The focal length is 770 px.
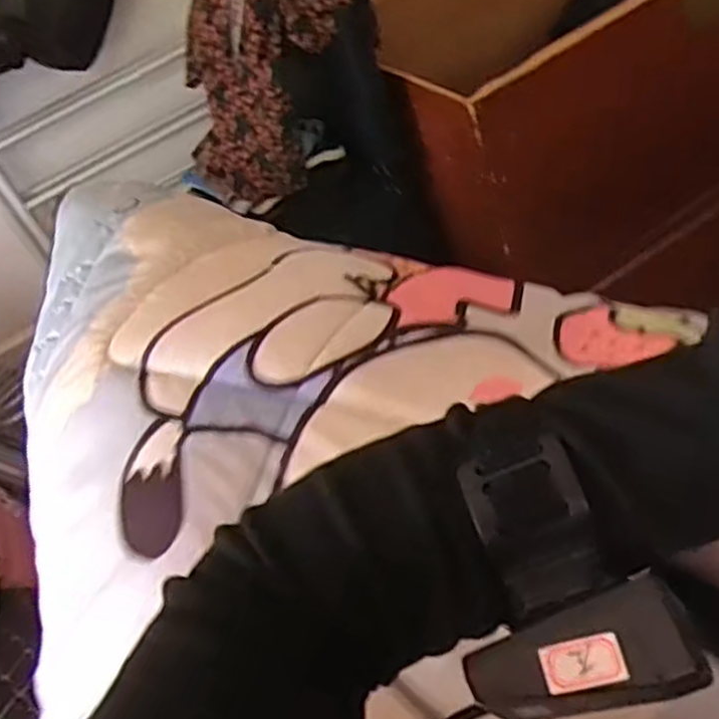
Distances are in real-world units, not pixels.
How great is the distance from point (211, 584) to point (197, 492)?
0.642ft

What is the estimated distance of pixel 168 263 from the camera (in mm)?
658

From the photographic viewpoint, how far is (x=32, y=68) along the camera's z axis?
1.40 m

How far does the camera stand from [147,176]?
1512mm

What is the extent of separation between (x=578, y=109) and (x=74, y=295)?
0.89 meters

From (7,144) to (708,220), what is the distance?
1.33 meters

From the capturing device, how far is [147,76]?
1496 millimetres

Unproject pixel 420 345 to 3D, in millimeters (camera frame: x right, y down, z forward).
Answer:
(42, -9, 530)

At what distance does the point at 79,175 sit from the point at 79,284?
827 mm

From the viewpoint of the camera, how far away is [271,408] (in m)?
0.50

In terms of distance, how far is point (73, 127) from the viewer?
1477 mm

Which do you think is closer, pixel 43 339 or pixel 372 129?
pixel 43 339

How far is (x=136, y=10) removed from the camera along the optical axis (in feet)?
4.75

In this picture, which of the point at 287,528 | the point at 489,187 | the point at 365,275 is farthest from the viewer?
the point at 489,187

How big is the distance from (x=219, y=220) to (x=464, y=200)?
2.045 feet

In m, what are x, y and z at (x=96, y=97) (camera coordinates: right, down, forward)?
(-0.508, -0.505, 1.492)

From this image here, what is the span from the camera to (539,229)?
1.33 m

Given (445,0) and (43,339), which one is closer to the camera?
(43,339)

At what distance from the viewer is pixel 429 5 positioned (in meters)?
1.77

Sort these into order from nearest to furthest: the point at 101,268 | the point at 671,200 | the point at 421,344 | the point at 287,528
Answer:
the point at 287,528 → the point at 421,344 → the point at 101,268 → the point at 671,200

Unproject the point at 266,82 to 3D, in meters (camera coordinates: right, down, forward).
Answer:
(-0.149, -0.442, 1.236)

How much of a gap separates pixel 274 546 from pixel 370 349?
266 millimetres

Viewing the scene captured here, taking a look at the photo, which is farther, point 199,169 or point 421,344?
point 199,169
